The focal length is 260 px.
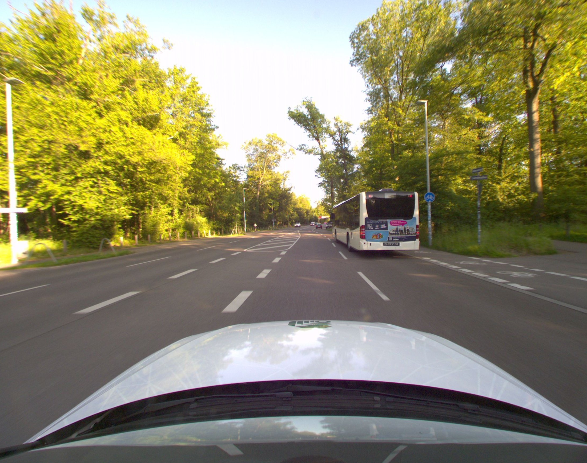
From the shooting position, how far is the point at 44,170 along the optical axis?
56.7ft

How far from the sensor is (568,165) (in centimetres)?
1901

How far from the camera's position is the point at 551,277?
6619 mm

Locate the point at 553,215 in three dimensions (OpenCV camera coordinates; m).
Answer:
(20.58, -1.22, 19.39)

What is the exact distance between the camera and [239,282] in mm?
7251

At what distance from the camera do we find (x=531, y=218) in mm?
18509

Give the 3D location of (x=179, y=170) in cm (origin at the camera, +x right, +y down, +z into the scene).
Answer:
(-896, -476, 2081)

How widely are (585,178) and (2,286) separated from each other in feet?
106

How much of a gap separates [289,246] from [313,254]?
5.04 meters

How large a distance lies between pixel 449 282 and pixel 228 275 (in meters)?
6.29

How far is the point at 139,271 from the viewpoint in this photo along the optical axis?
936 centimetres

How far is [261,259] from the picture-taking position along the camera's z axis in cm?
1202

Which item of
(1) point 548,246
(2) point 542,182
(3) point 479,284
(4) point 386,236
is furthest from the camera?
(2) point 542,182

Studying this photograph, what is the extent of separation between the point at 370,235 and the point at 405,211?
162 centimetres

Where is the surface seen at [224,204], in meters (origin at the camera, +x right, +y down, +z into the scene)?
(-11.38, -4.51, 43.29)

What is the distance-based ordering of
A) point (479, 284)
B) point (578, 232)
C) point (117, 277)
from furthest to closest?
point (578, 232)
point (117, 277)
point (479, 284)

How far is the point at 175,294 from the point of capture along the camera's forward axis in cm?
617

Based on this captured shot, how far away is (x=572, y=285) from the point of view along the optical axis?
5796mm

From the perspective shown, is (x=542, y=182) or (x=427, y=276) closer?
(x=427, y=276)

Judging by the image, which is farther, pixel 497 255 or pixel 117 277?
pixel 497 255

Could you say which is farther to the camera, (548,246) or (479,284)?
(548,246)

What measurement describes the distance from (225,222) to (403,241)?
3935 centimetres

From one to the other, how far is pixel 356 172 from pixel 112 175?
111ft
